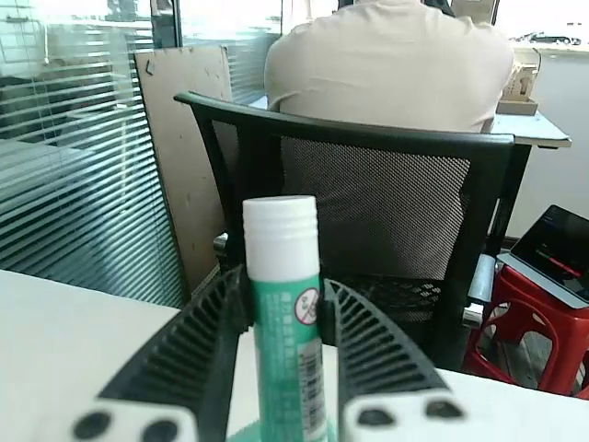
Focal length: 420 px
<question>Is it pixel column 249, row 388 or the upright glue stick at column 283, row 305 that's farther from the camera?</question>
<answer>Pixel column 249, row 388.</answer>
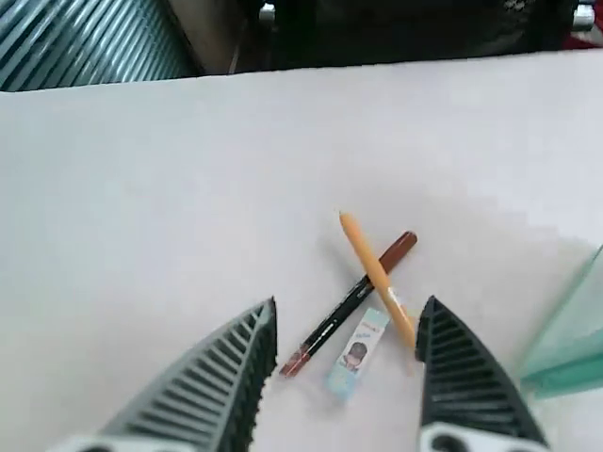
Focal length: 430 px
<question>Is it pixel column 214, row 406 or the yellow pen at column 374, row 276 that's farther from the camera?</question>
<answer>The yellow pen at column 374, row 276.</answer>
